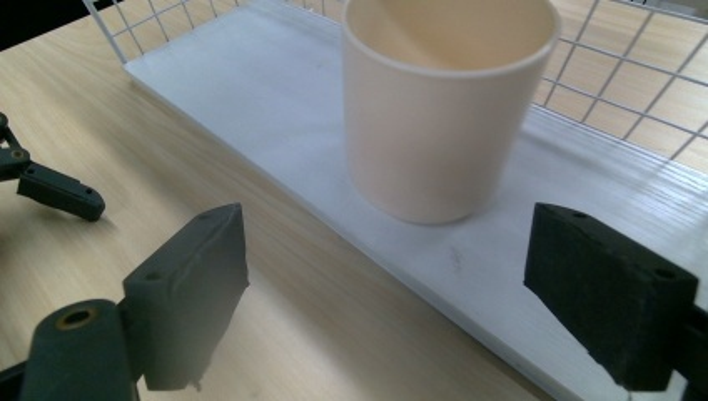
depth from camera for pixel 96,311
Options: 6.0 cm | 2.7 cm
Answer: 6.0 cm
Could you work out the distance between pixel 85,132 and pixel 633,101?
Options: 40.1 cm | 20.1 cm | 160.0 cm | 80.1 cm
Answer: 40.1 cm
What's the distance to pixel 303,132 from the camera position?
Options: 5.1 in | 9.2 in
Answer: 9.2 in
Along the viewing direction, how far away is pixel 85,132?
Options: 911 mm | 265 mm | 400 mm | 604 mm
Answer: 265 mm
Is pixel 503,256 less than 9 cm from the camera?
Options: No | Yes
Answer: No
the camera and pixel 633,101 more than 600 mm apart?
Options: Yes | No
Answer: No
